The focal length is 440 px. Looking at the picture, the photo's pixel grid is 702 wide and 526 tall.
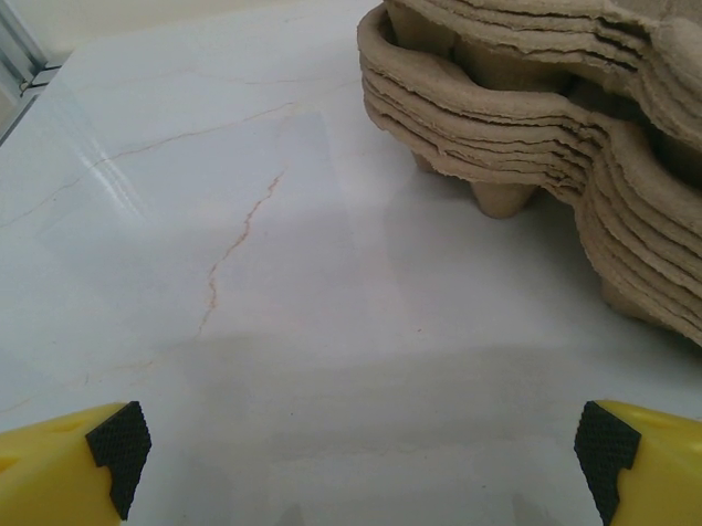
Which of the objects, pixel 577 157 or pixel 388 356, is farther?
pixel 388 356

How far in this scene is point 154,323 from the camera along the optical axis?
0.610 ft

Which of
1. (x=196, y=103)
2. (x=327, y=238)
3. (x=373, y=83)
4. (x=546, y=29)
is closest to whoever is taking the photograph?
(x=546, y=29)

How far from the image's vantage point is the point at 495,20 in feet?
0.36

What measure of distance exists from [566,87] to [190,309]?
16.2cm

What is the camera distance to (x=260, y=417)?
0.15 metres

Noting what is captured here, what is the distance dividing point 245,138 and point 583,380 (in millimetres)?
212

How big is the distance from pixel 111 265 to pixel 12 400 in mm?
69

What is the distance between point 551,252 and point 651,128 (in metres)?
0.07

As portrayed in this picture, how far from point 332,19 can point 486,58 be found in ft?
0.83

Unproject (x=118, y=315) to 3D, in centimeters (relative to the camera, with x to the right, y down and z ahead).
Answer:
(-10.3, 2.3, 19.2)

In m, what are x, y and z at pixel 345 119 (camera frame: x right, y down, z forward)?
(-0.003, -0.083, 0.252)

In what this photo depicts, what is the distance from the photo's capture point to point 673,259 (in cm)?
9.8

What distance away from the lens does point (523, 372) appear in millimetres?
147

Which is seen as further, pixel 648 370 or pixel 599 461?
pixel 648 370

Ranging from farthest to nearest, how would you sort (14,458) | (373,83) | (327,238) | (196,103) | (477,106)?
(196,103) → (327,238) → (373,83) → (477,106) → (14,458)

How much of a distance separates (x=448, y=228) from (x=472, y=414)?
8.2 centimetres

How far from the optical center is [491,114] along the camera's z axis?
0.13 metres

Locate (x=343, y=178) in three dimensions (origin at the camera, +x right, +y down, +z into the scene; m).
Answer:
(-0.004, -0.043, 0.222)

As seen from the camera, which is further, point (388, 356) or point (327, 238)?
point (327, 238)

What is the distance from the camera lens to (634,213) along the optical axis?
10.6 centimetres

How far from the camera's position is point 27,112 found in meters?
0.32

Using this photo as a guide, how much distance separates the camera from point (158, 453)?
0.495 ft
